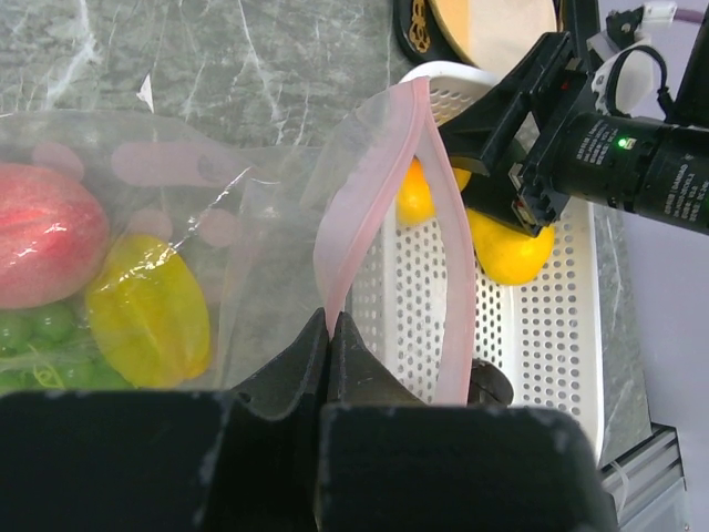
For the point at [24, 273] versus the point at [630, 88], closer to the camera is the point at [24, 273].
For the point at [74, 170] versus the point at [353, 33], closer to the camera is the point at [74, 170].
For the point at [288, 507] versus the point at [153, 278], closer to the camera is the point at [288, 507].
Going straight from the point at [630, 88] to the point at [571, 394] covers 10.5 inches.
